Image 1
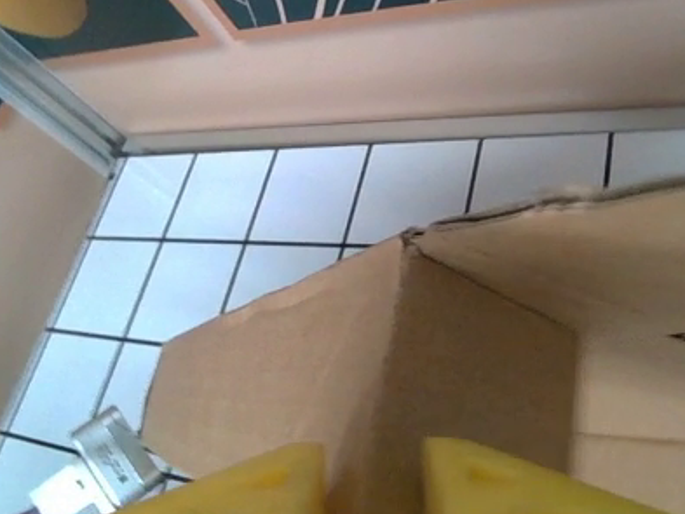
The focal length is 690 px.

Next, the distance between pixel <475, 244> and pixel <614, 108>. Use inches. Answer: 18.8
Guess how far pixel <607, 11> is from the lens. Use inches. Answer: 17.3
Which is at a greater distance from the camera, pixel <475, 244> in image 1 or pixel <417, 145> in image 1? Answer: pixel <417, 145> in image 1
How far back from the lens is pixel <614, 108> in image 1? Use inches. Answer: 20.2
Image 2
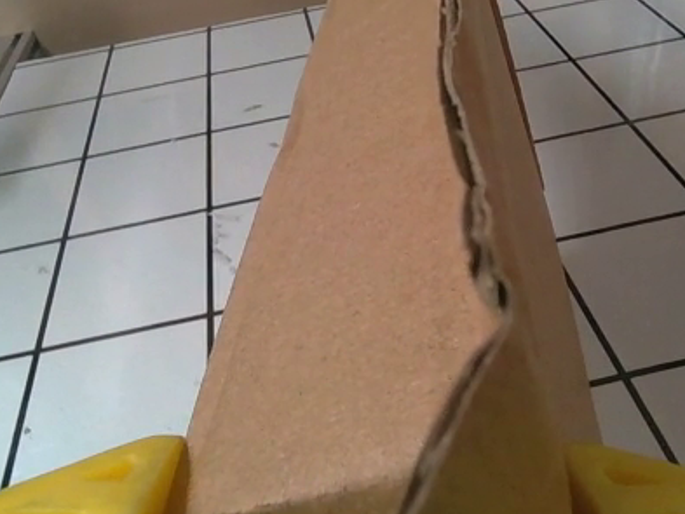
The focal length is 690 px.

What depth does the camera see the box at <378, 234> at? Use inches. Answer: 3.9
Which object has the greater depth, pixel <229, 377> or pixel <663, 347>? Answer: pixel <663, 347>
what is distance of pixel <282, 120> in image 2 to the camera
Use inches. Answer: 21.4
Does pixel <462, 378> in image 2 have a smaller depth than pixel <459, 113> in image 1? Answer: Yes
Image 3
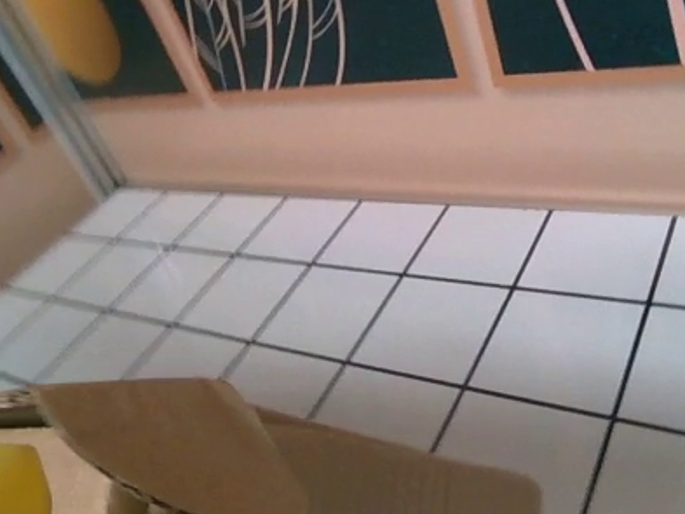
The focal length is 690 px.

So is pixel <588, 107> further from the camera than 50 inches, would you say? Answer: No
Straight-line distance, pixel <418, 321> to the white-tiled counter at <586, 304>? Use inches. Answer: 5.0
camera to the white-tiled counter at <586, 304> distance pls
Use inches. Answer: 19.4
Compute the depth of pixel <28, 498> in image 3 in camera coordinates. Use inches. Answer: 3.6
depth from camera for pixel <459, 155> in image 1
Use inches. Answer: 21.6
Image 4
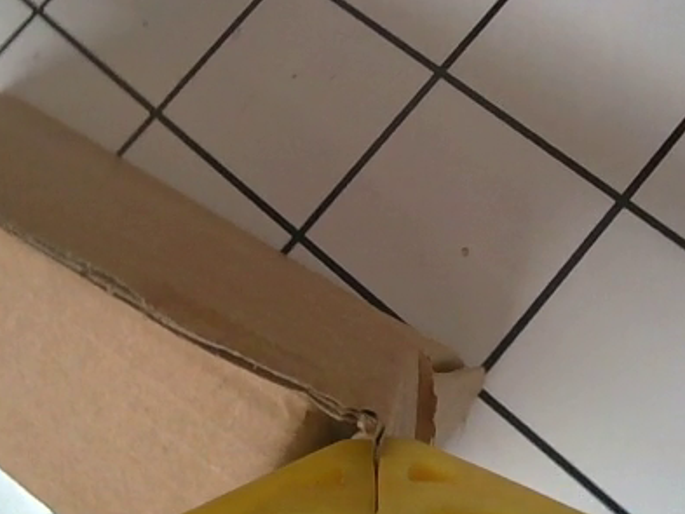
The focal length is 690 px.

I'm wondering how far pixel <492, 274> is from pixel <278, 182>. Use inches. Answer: 4.2
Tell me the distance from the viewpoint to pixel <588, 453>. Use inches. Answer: 10.6
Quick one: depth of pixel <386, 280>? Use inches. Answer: 11.8
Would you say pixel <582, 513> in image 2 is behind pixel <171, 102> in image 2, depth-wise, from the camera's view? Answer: No
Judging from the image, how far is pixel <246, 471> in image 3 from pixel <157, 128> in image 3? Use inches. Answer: 31.5
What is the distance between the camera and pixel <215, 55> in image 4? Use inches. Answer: 13.4
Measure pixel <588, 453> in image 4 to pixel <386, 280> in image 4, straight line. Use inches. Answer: 4.2
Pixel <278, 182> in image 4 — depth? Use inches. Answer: 12.6
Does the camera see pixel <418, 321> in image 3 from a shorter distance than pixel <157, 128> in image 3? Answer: Yes
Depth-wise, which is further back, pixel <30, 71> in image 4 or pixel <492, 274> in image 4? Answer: pixel <30, 71> in image 4
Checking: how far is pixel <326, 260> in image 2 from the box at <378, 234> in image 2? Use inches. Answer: 0.4
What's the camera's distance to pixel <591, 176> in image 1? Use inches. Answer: 19.2
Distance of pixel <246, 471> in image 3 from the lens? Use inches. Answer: 5.1
